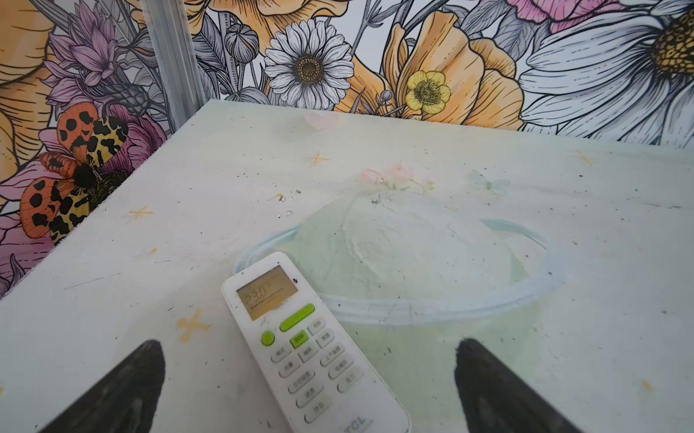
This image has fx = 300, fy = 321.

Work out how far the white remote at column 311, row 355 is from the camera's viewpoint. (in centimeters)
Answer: Approximately 19.5 centimeters.
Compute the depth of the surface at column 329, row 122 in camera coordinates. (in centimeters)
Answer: Approximately 42.5 centimeters.
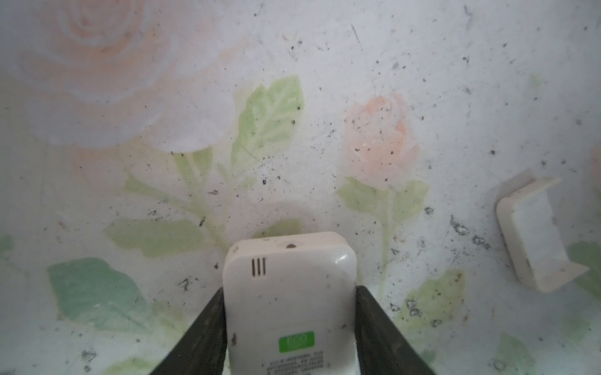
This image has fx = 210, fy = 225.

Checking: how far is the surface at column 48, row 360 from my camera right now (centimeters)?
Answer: Approximately 10.1 centimeters.
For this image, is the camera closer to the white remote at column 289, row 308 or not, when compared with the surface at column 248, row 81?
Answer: Yes.
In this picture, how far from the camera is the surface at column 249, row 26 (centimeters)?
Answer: Approximately 10.8 centimeters.
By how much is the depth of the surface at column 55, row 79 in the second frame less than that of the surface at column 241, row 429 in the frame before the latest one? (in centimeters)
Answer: 7.8 centimeters.
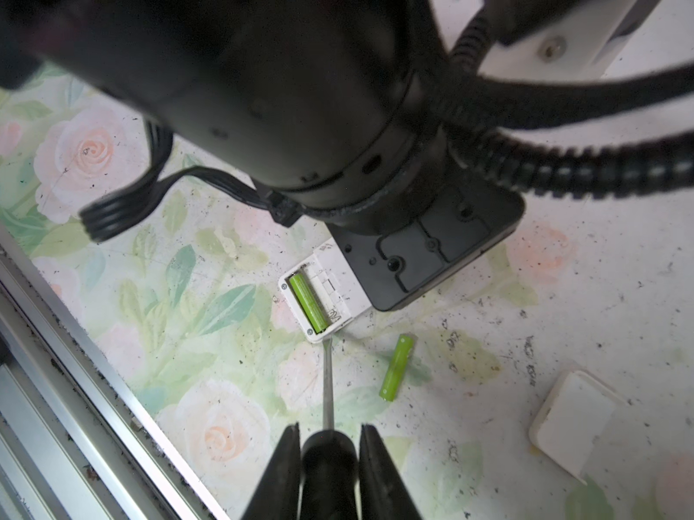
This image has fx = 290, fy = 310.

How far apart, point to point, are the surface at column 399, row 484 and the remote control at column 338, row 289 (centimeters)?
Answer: Approximately 14.7 centimeters.
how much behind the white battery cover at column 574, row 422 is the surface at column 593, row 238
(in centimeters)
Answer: Approximately 3.7 centimeters.
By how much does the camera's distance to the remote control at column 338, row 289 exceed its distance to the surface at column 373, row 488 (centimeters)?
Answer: Approximately 14.4 centimeters.
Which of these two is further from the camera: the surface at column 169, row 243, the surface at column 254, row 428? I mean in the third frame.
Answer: The surface at column 169, row 243.
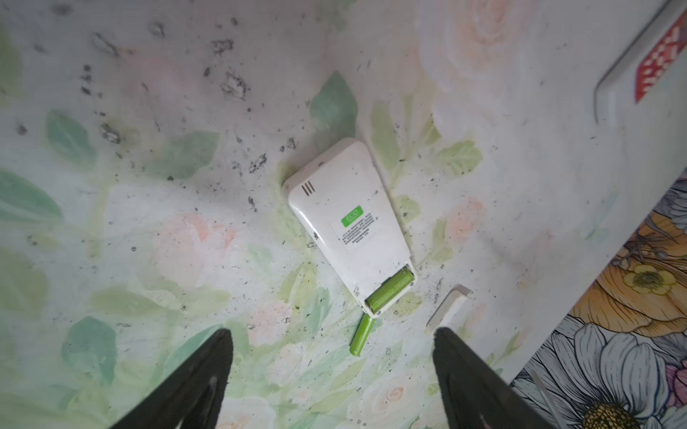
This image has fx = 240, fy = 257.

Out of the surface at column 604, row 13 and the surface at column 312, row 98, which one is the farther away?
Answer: The surface at column 604, row 13.
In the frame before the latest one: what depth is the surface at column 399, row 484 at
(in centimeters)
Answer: Approximately 6.2 centimeters.
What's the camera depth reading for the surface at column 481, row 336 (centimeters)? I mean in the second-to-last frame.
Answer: Approximately 21.3 centimeters.
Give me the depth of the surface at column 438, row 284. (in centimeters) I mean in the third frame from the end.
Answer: Approximately 12.4 centimeters.
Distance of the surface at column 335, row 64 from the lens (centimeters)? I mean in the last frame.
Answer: Approximately 13.2 centimeters.
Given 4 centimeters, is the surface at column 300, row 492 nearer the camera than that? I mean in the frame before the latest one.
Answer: No.
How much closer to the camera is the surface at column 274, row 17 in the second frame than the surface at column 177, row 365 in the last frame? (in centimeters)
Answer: 5.0 centimeters.
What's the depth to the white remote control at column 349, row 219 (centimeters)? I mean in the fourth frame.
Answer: Approximately 15.2 centimeters.
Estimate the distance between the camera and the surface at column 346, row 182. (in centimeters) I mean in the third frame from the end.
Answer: Approximately 11.6 centimeters.
